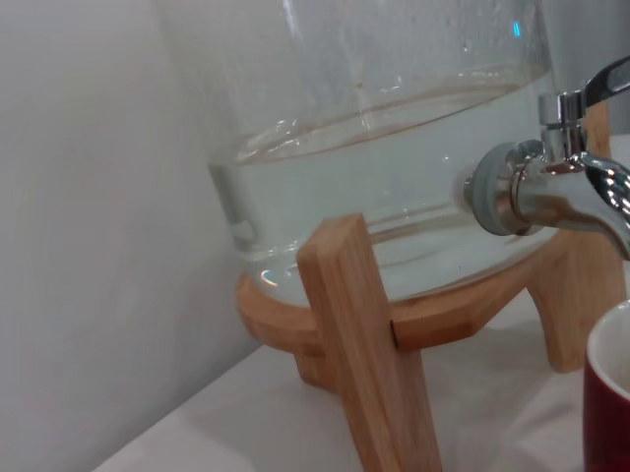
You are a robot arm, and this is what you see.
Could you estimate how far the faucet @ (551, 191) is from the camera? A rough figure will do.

19 cm

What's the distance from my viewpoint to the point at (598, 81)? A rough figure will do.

18 cm

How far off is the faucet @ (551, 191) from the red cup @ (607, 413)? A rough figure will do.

7 cm

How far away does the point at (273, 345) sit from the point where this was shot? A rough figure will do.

23 cm

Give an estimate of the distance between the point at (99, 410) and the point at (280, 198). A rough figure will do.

22 cm

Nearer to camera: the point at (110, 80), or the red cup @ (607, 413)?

The red cup @ (607, 413)

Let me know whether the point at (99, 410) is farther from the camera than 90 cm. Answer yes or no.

No

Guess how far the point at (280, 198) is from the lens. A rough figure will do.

22 cm

